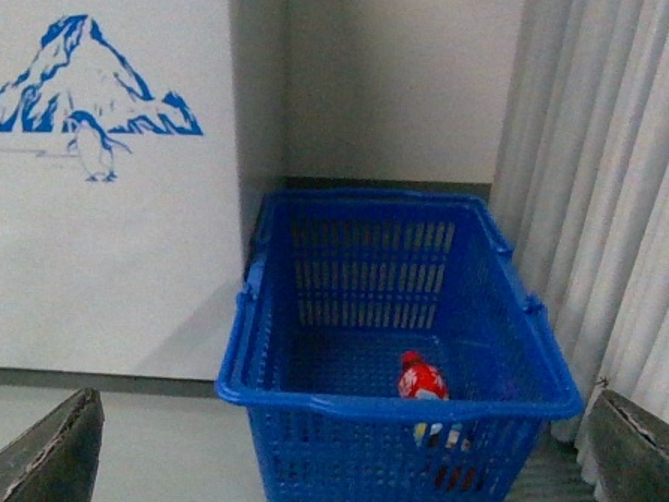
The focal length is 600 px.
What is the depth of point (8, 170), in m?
0.692
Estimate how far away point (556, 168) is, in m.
0.787
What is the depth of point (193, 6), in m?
0.592
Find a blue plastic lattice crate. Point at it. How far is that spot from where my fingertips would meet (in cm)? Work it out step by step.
Where the fingertips would meet: pixel (339, 413), depth ≈ 10.0 cm
Blue plastic lattice crate: pixel (362, 277), depth ≈ 95.3 cm
Ahead = object depth − fingertip depth = 95.3 − 10.0 = 85.3 cm
Right of the fingertips ≈ 10.5 cm
Down from the fingertips ≈ -2.4 cm
Straight-line distance = √(ahead² + right² + down²) = √(85.3² + 10.5² + (-2.4)²) = 86.0 cm
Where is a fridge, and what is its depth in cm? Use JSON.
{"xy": [47, 155], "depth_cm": 68.1}
